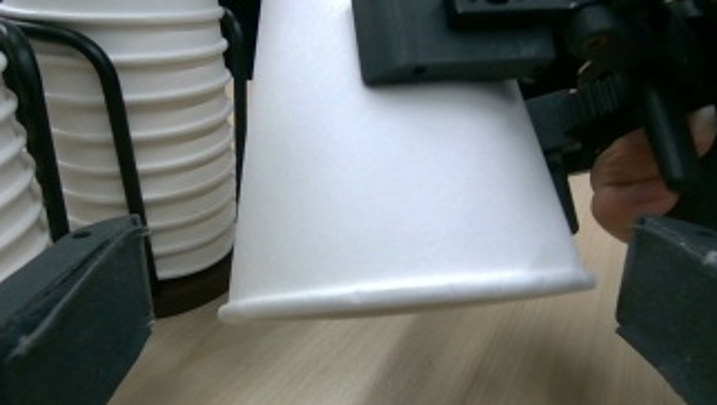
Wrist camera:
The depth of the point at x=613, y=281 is 10.5 in.
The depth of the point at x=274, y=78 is 3.9 in.
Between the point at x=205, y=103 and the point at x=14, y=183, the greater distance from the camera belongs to the point at x=205, y=103.
